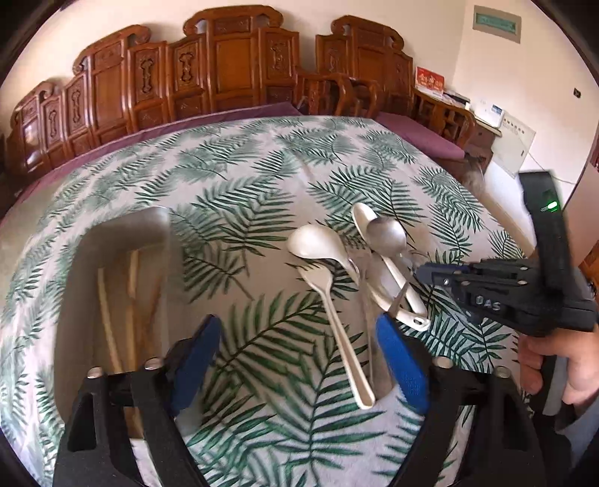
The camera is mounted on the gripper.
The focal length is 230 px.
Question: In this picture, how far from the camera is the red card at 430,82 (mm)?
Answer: 1087 mm.

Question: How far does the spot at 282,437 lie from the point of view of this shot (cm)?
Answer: 12.7 cm.

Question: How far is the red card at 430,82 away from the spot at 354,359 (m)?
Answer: 1.828 m.

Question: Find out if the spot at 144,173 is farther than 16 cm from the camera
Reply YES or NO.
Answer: YES.

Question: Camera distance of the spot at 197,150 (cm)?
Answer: 40.0 cm.

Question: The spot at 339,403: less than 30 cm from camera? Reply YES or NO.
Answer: YES.

